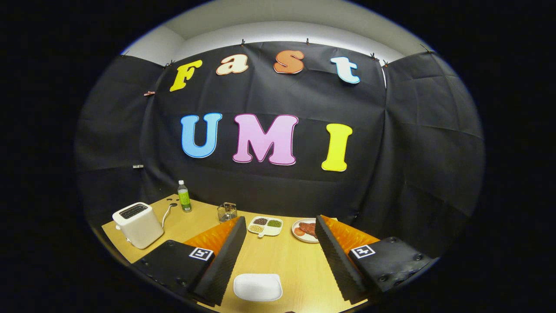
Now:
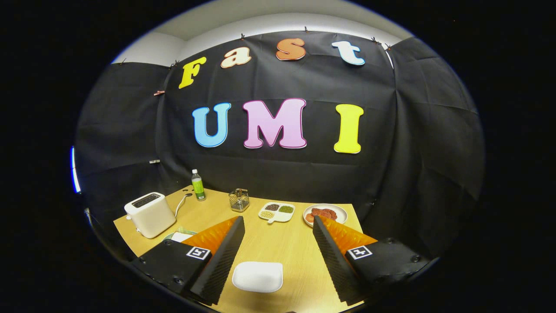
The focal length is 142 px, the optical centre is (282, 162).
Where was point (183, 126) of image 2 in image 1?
[171, 133]
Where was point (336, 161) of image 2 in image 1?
[323, 179]
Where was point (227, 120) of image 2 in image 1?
[217, 131]
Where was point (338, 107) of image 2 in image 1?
[328, 126]
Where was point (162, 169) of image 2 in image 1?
[145, 175]
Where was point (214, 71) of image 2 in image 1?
[209, 76]
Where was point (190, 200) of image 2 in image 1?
[175, 210]
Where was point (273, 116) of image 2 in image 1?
[265, 132]
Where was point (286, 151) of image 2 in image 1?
[275, 167]
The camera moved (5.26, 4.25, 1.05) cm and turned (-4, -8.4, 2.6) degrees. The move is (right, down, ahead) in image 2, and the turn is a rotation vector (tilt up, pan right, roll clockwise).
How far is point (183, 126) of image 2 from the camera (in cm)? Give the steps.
Same point in image 1: (171, 133)
Lens distortion: too large to triangulate
Estimated depth: about 87.1 cm
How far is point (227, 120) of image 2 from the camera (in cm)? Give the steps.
Same point in image 1: (217, 131)
Lens distortion: too large to triangulate
Estimated depth: about 78.5 cm
